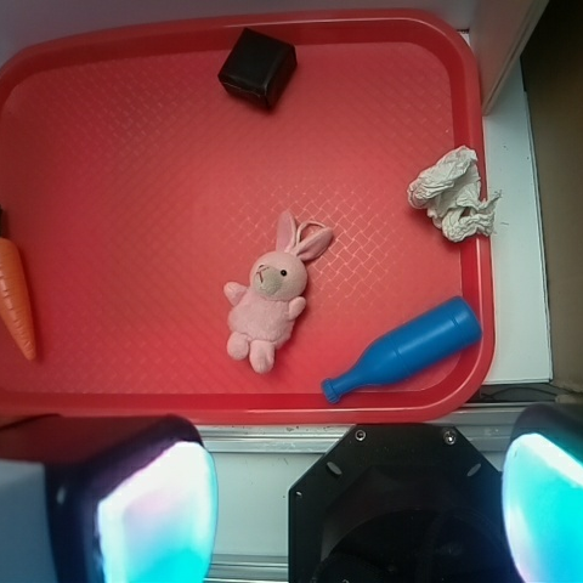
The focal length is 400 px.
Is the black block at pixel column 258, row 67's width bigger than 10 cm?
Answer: No.
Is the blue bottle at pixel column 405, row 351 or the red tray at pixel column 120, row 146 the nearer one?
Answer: The blue bottle.
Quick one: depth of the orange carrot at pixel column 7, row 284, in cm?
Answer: About 27.0 cm.
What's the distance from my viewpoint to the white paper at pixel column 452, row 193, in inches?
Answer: About 9.8 in.
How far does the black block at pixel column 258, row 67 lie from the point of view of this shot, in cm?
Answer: About 26.9 cm.
